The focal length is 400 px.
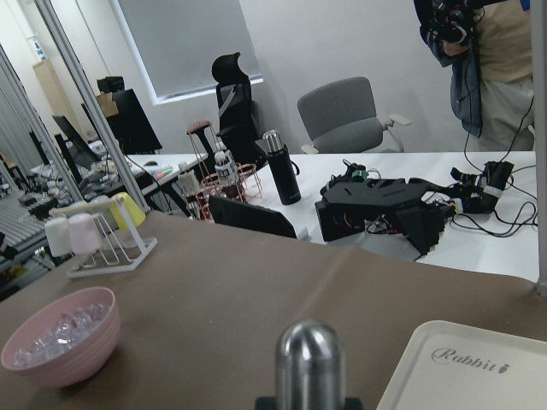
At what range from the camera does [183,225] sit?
1168 millimetres

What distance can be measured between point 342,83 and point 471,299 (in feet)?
6.00

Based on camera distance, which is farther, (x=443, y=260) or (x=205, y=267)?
(x=205, y=267)

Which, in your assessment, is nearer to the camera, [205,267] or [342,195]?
[205,267]

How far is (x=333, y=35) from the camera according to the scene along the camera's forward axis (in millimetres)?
2616

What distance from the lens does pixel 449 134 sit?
2482 mm

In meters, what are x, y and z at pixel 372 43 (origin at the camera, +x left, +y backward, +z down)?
(-0.615, -2.488, -1.007)

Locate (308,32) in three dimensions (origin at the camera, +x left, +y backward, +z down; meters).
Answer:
(-0.231, -2.721, -1.178)

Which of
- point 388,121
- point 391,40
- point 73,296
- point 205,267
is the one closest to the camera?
point 73,296

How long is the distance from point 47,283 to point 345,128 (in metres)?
1.70

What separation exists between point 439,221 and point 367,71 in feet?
6.49

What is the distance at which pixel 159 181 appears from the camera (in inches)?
80.00

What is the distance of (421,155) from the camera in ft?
4.38

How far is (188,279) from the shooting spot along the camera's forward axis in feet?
2.89

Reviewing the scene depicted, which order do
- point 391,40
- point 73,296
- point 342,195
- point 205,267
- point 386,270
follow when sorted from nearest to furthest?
point 386,270
point 73,296
point 205,267
point 342,195
point 391,40

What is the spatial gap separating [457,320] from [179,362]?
1.440 feet

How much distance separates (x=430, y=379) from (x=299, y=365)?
0.44 metres

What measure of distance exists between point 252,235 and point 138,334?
13.61 inches

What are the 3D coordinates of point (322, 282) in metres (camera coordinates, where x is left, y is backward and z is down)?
(-0.088, -0.723, 0.144)

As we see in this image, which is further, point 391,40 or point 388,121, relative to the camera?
point 391,40

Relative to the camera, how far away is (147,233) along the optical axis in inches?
46.99

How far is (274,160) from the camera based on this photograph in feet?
4.11

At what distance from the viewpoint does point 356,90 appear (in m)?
2.23
